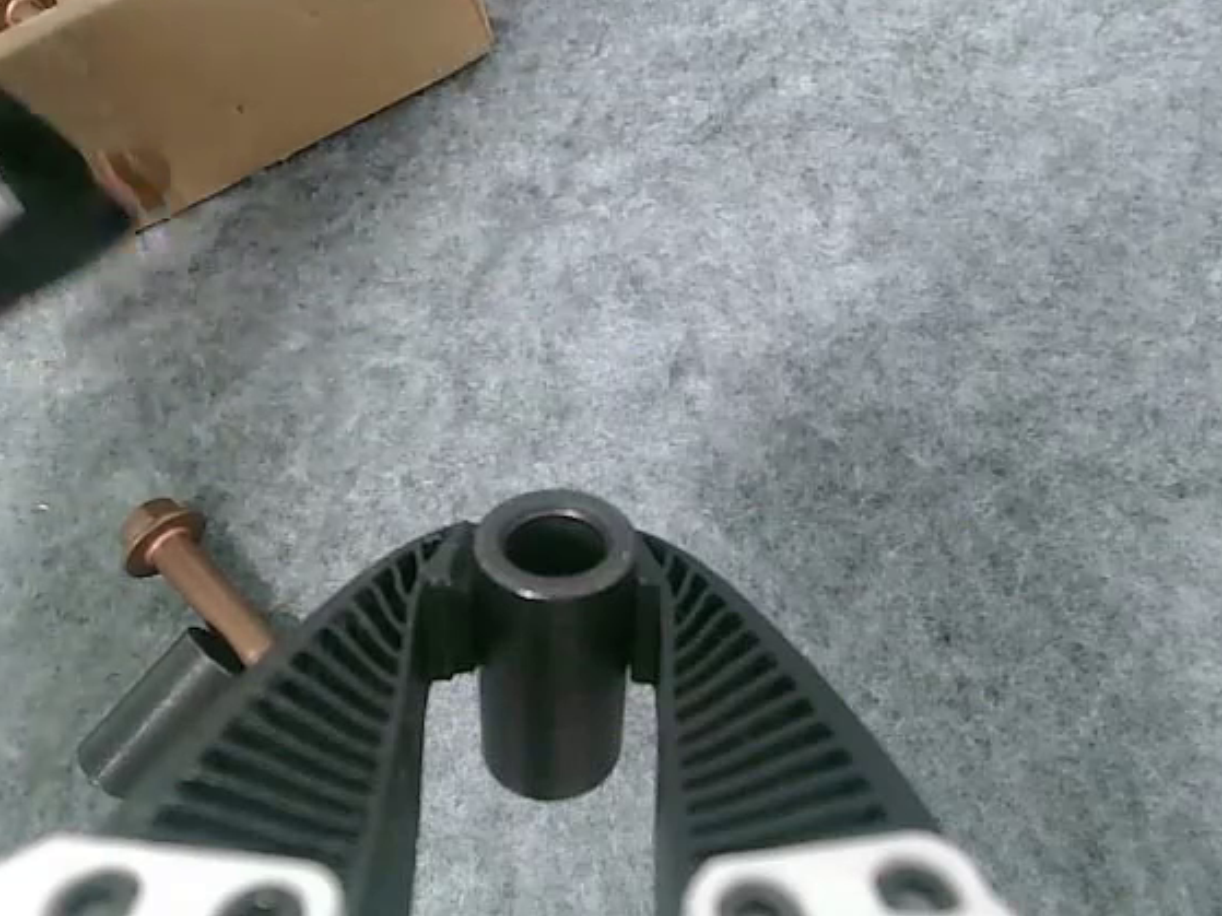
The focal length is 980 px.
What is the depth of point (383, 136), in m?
0.279
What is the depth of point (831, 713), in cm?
9.2
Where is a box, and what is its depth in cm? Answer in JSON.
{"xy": [256, 33], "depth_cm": 24.1}
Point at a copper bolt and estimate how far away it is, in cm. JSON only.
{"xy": [165, 530], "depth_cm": 23.0}
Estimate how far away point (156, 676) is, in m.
0.215
